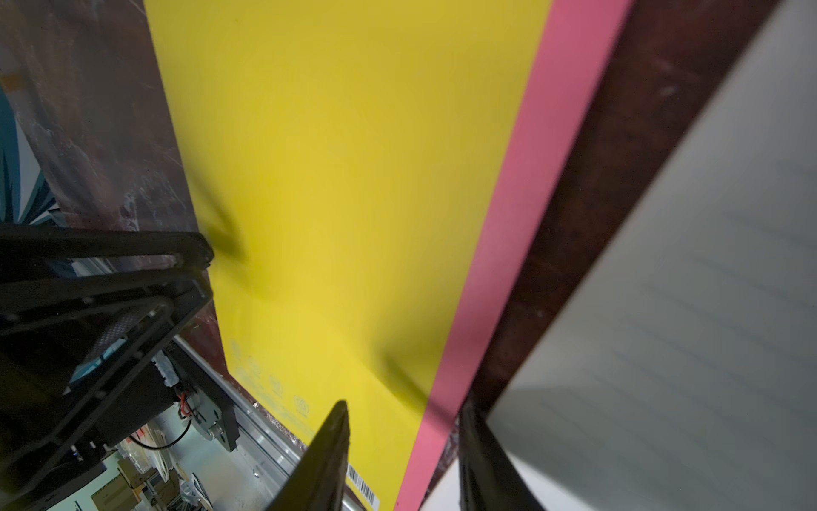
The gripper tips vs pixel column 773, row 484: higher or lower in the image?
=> In the image, the gripper tips appear higher than pixel column 773, row 484.
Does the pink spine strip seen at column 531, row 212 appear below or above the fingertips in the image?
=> In the image, the pink spine strip seen at column 531, row 212 is above the fingertips.
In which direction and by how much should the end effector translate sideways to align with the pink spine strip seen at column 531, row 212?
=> It comes to 0.027 m right.
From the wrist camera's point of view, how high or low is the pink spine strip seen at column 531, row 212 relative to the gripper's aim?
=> 0.067 m up relative to the gripper axis.
